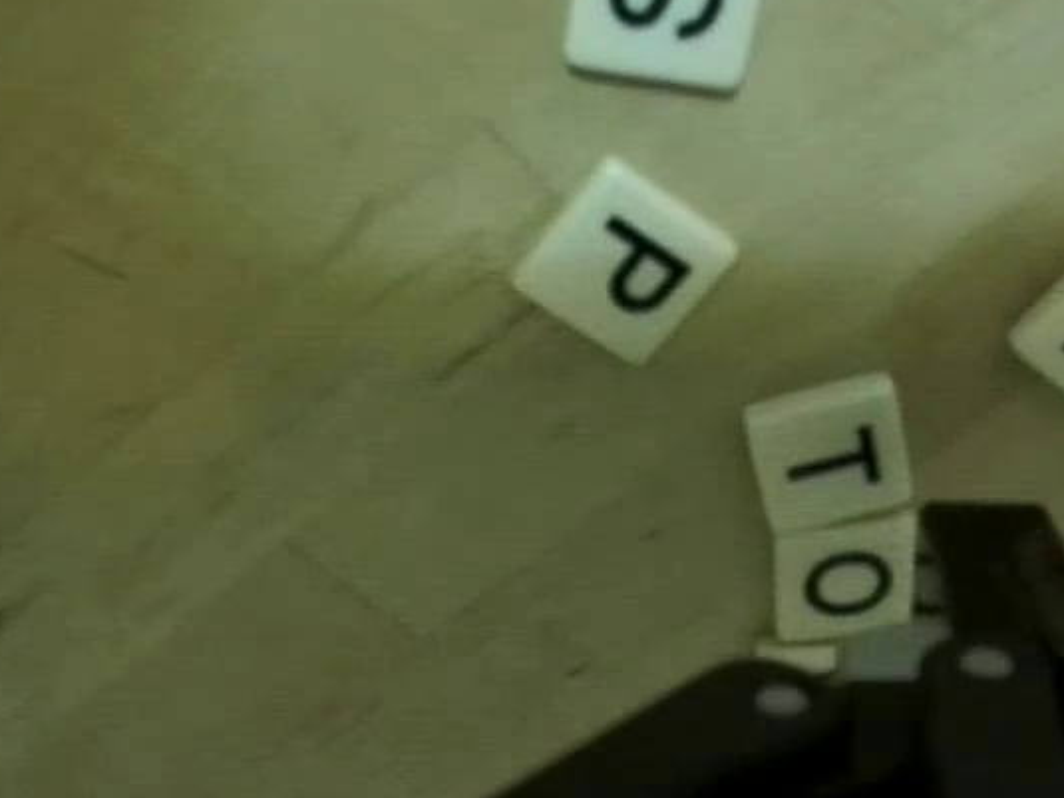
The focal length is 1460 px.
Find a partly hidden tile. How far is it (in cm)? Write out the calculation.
Pixel: (830, 456)
Edge pixels: (756, 471), (903, 436)
Size in pixels = √((903 − 756)² + (471 − 436)²) = 151 px
True size ≈ 1.9 cm
Depth = focal length × true size ÷ size in pixels = 1460 × 1.9 ÷ 151 = 18.4 cm
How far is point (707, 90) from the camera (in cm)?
15.5
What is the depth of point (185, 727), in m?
0.197
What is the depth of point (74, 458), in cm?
17.1
